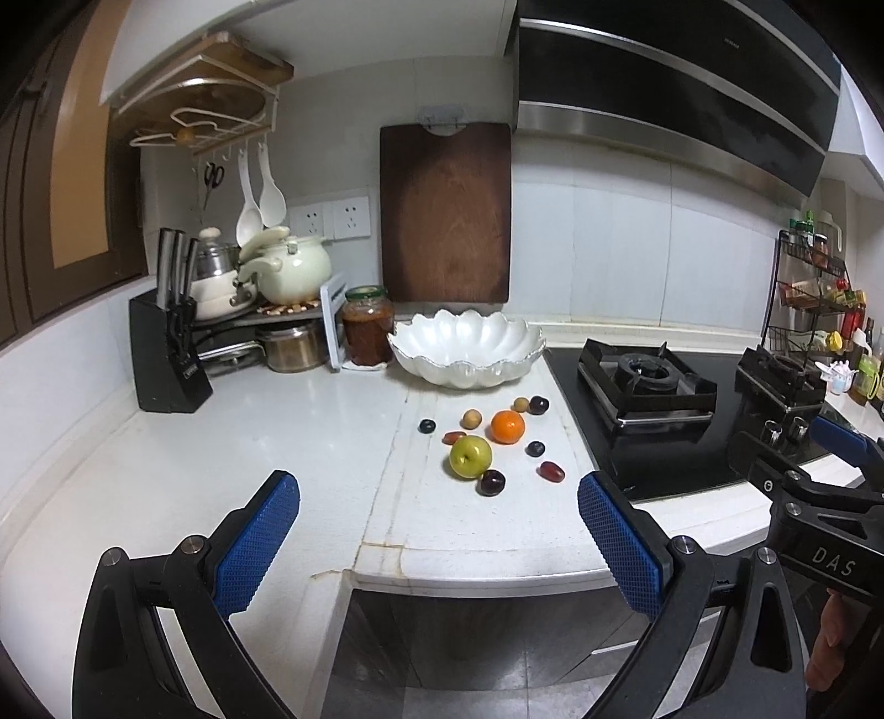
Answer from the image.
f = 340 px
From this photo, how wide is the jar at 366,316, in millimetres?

94 mm

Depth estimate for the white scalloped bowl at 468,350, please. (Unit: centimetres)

69.3 cm, roughly.

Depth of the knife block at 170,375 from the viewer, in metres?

I'd say 0.465 m.

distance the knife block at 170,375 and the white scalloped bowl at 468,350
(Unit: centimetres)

Roughly 58.4 cm.

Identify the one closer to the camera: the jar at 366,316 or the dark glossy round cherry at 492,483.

The closer one is the dark glossy round cherry.

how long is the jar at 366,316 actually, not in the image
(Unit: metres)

Somewhere around 0.154 m.

